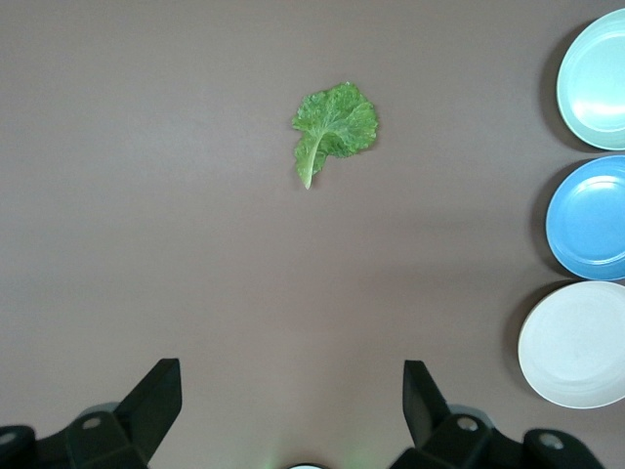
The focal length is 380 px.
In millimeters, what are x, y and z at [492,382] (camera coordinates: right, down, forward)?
(313, 254, 664)

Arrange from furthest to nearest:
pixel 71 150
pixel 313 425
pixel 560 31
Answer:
pixel 313 425
pixel 71 150
pixel 560 31

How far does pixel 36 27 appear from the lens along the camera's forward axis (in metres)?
0.596

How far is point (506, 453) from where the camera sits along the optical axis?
3.91 inches

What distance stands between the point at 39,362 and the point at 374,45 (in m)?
0.809

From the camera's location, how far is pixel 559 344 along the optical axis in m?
0.635

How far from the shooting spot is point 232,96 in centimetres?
60.2

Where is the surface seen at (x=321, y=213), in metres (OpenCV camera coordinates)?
(0.010, -0.042, 0.627)

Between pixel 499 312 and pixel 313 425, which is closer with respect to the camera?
pixel 499 312

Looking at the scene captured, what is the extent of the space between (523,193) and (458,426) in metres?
0.599

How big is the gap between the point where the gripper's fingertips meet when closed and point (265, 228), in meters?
0.483

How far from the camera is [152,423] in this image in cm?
12.6

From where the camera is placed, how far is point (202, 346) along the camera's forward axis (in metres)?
0.676

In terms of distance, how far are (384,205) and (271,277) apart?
0.737 ft

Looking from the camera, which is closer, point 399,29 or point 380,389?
point 399,29

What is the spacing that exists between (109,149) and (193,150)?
142 millimetres

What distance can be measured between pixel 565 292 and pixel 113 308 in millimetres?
771

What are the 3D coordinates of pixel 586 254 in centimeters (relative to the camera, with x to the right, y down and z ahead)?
(44.1, 2.6, 61.0)

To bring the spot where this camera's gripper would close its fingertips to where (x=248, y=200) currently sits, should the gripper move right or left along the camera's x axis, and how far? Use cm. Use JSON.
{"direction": "left", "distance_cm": 10.1}

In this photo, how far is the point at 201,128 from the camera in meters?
0.612

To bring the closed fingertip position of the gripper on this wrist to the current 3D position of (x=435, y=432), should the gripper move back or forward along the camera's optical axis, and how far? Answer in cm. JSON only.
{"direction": "back", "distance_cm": 5.9}

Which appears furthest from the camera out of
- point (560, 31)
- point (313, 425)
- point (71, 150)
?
point (313, 425)

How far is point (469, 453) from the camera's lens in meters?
0.092

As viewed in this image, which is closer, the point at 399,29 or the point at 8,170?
the point at 399,29

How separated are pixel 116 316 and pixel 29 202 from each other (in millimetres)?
243

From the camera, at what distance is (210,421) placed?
70.1 centimetres

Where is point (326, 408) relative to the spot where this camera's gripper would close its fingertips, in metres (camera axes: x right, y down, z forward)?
(0.030, 0.247, 0.522)
